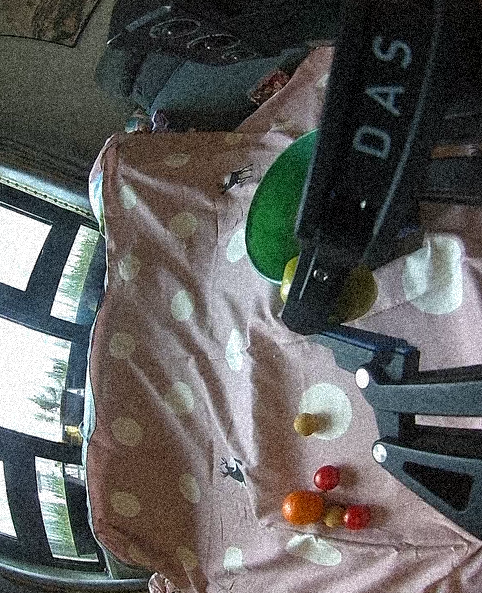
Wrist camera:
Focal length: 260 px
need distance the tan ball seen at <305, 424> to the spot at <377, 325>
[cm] 13.3 centimetres
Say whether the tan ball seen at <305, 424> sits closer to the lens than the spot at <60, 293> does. yes
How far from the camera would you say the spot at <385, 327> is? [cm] 21.7 centimetres
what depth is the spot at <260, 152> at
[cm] 53.7 centimetres
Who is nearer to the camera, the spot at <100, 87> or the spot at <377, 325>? the spot at <377, 325>
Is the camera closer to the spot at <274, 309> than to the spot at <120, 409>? yes
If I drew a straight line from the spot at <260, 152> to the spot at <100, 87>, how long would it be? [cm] 90.8 centimetres
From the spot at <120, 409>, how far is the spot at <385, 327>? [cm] 53.2 centimetres
